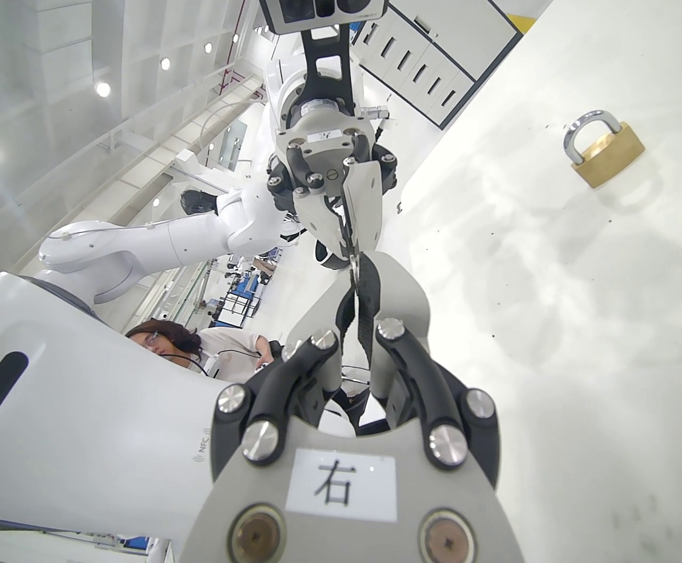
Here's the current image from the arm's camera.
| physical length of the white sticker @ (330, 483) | 2.2 centimetres |
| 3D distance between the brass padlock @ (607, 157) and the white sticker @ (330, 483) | 27.4 centimetres |
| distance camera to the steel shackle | 16.5 centimetres |
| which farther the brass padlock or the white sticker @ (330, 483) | the brass padlock |
